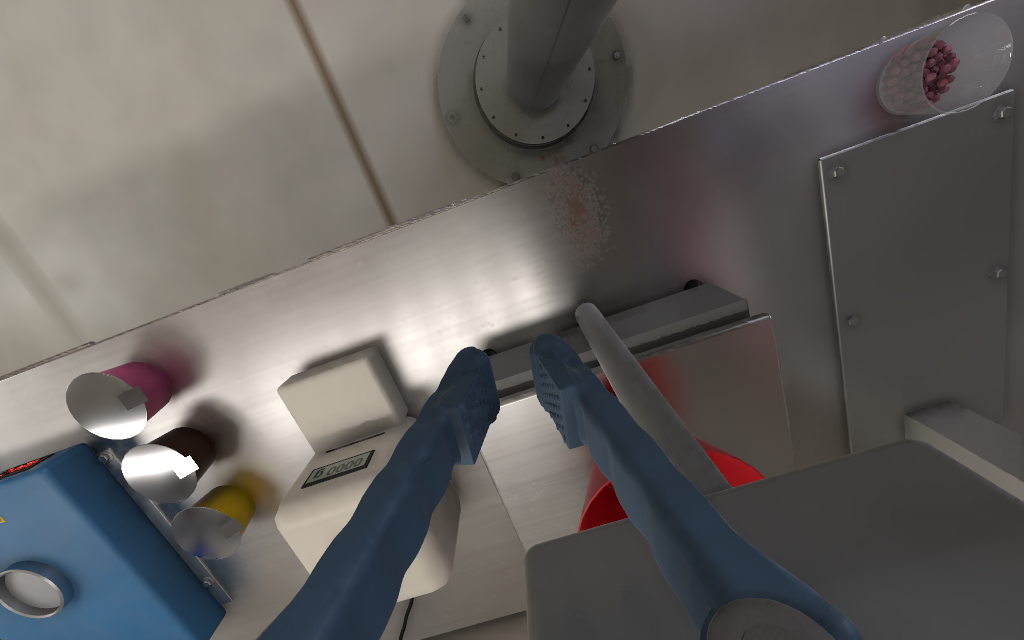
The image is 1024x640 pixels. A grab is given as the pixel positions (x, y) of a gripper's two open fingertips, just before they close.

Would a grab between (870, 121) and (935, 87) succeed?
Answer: Yes

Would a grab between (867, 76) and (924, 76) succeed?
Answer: Yes

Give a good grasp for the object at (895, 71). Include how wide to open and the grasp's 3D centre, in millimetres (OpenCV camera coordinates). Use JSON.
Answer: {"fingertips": [[883, 116], [934, 24]], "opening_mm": 83, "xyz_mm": [385, -241, 392]}

